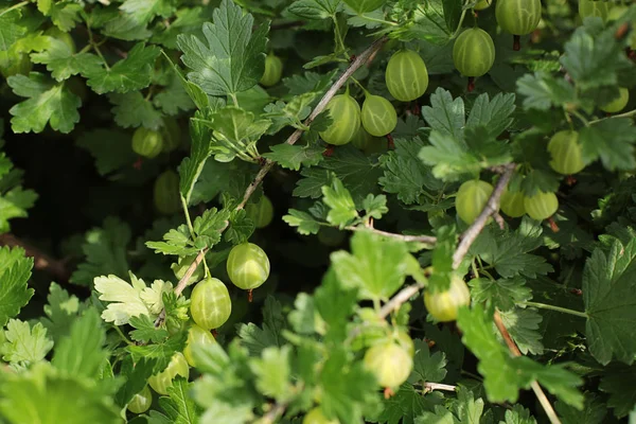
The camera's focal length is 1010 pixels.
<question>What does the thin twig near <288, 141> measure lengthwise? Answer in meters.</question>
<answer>About 0.150 m, I think.</answer>
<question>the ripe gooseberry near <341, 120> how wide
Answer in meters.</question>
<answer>Around 0.013 m, I'd say.</answer>
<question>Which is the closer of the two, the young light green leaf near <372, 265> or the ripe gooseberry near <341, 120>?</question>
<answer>The young light green leaf is nearer the lens.</answer>
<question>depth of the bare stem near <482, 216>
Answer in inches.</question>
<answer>I'd estimate 13.0 in.</answer>
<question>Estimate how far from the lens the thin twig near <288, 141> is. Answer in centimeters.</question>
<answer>Looks like 41.3 cm.</answer>
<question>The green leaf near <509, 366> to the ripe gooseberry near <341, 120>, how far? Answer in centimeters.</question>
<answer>Best guess: 13.6 cm.</answer>
